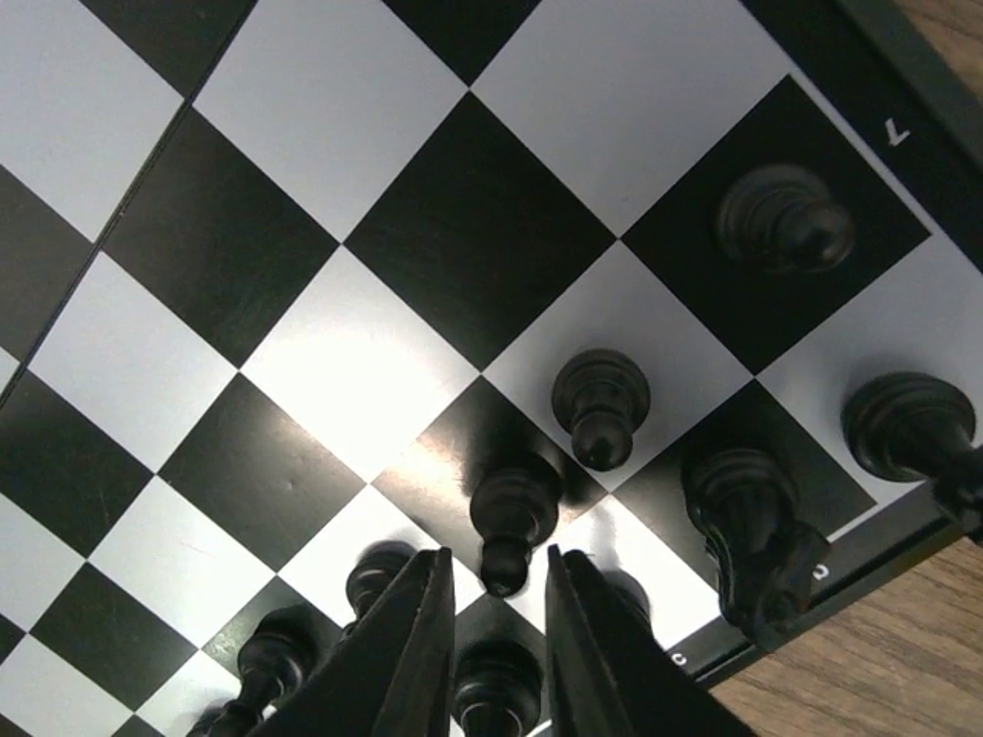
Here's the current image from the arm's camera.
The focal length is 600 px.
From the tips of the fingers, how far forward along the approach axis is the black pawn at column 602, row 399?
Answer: 0.006 meters from the fingertips.
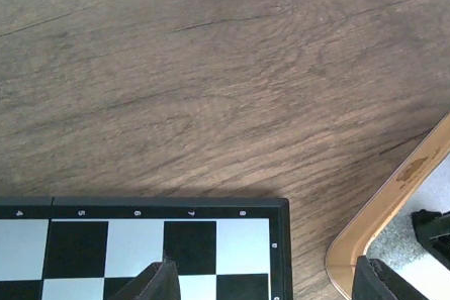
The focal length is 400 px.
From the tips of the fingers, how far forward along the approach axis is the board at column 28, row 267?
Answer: 0.096 meters from the fingertips.
